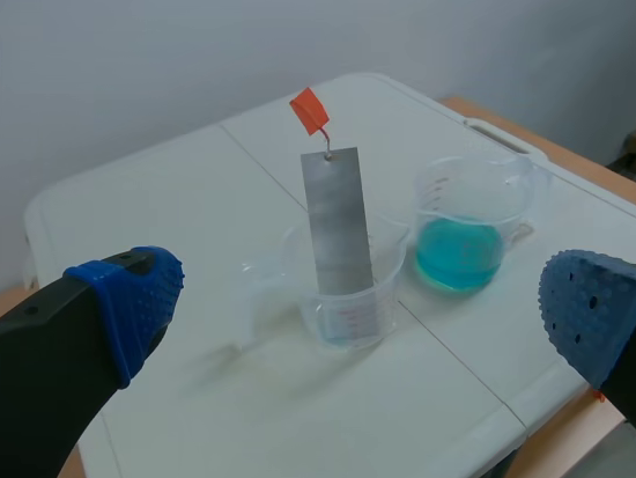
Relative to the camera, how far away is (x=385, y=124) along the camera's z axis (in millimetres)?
617

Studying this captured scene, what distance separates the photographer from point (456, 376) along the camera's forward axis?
33.9 centimetres

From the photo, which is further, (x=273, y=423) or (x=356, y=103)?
(x=356, y=103)

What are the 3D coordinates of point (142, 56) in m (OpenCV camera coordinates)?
(-0.269, -0.280, 0.703)

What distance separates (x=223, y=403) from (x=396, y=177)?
1.041 ft

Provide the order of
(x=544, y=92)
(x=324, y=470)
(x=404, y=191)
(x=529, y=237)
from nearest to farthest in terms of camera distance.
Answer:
1. (x=324, y=470)
2. (x=529, y=237)
3. (x=404, y=191)
4. (x=544, y=92)

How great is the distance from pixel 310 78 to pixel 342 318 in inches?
25.58

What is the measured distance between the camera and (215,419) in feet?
1.078

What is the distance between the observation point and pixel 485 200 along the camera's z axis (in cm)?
42.4

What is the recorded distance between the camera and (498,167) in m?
0.409

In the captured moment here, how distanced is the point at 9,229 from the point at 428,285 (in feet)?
2.225

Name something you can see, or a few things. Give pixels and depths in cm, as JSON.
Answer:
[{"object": "plate", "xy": [338, 223], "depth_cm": 34.6}]

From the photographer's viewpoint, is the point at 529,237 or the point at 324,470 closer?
the point at 324,470

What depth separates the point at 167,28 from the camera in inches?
27.67

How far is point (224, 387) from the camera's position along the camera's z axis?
348 millimetres

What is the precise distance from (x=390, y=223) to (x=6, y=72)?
55.9 cm

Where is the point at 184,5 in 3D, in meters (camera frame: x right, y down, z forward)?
(-0.203, -0.355, 0.699)

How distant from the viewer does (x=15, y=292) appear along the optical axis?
2.464 ft
